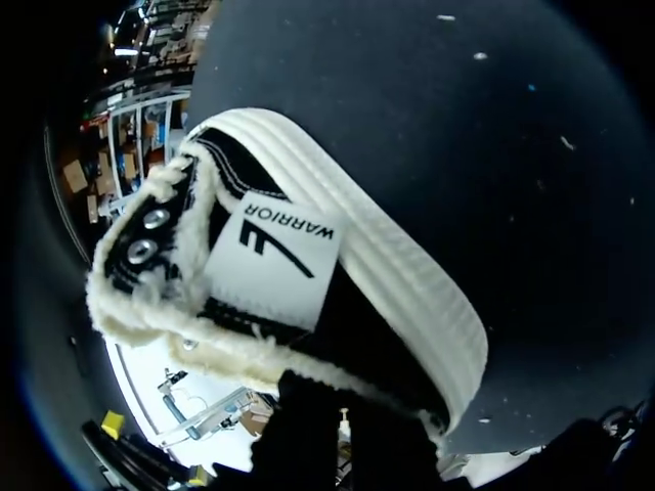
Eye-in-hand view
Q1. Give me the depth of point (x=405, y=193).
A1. 7.5 cm.

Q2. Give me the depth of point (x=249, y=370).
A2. 8.4 cm.

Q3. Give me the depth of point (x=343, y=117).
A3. 7.9 cm.

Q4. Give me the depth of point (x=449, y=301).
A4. 6.7 cm.

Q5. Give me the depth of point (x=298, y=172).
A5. 7.7 cm.

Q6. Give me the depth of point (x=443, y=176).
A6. 6.3 cm.

